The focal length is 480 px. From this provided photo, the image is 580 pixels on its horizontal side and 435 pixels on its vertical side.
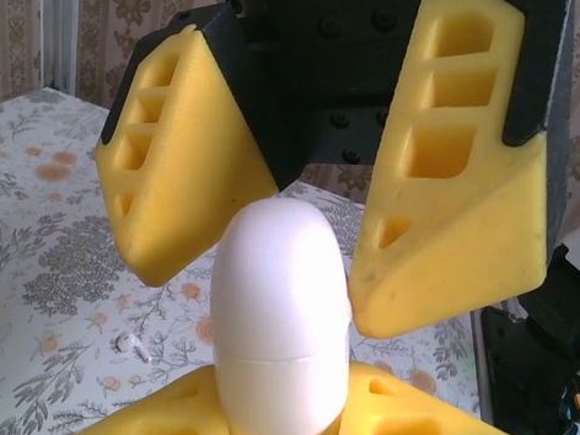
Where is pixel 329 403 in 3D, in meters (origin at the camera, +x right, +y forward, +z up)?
(0.006, 0.068, -0.026)

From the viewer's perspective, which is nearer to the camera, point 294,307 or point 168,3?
point 294,307

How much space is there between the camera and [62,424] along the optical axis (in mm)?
329

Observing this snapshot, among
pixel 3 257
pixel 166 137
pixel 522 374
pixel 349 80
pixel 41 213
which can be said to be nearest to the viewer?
pixel 166 137

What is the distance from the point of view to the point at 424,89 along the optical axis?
85mm

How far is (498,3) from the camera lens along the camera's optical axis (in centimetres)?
8.5

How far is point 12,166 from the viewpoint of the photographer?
1.854 ft

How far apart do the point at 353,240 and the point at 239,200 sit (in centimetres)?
50.6

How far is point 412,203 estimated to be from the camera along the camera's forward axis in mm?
77

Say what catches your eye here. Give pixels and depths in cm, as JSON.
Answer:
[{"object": "closed white charging case", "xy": [283, 342], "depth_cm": 6.3}, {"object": "earbud", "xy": [133, 344], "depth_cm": 39.6}]

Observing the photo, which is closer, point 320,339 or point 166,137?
point 320,339

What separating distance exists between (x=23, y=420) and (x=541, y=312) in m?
0.431

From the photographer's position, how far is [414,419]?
70 mm

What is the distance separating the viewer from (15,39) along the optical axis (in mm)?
719

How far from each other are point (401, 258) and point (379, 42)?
7.5 centimetres

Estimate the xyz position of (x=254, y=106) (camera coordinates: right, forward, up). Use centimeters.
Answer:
(-1.0, 14.2, 3.3)

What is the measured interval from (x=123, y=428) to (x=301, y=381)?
26mm

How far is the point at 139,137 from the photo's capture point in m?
0.117
